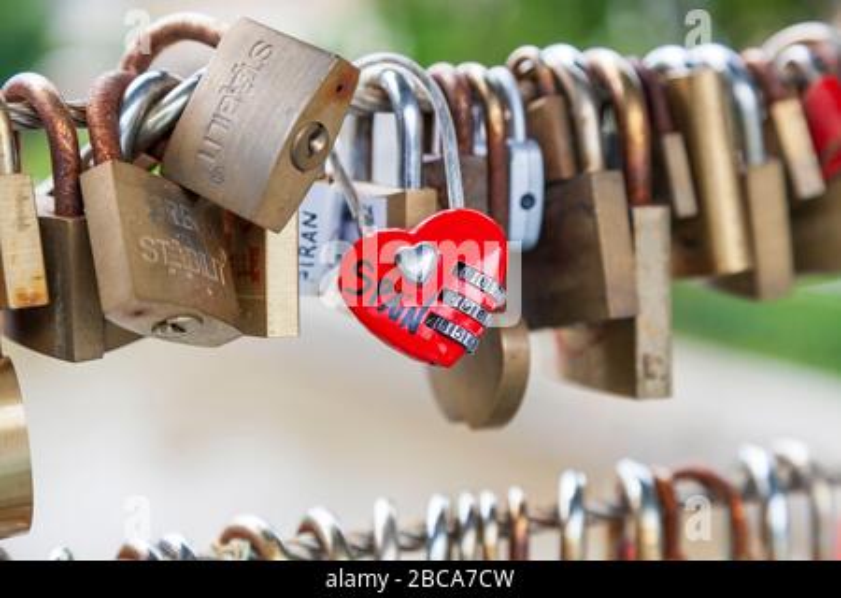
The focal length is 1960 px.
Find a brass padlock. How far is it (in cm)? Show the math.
Position in the image: (649, 329)
Edges: (627, 60), (627, 393)
Apparent size = 393 - 60 = 333 px
True size ~ 8.2 cm
Distance from the camera = focal length * true size / apparent size = 1960 * 8.2 / 333 = 48.3 cm
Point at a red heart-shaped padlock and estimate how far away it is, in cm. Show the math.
Position in the image: (428, 284)
Edges: (350, 309), (507, 258)
Apparent size = sqrt((507 - 350)**2 + (309 - 258)**2) = 165 px
True size ~ 3.4 cm
Distance from the camera = focal length * true size / apparent size = 1960 * 3.4 / 165 = 40.4 cm
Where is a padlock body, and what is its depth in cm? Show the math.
Position in the image: (260, 124)
Edges: (217, 204), (305, 43)
Apparent size = sqrt((305 - 217)**2 + (204 - 43)**2) = 183 px
True size ~ 3.7 cm
Distance from the camera = focal length * true size / apparent size = 1960 * 3.7 / 183 = 39.6 cm
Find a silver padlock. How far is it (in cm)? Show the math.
Position in the image: (520, 165)
Edges: (505, 68), (533, 247)
Apparent size = sqrt((533 - 505)**2 + (247 - 68)**2) = 181 px
True size ~ 4.3 cm
Distance from the camera = focal length * true size / apparent size = 1960 * 4.3 / 181 = 46.6 cm
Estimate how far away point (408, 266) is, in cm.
40.4
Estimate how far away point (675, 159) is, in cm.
49.4
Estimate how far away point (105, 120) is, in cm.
40.2
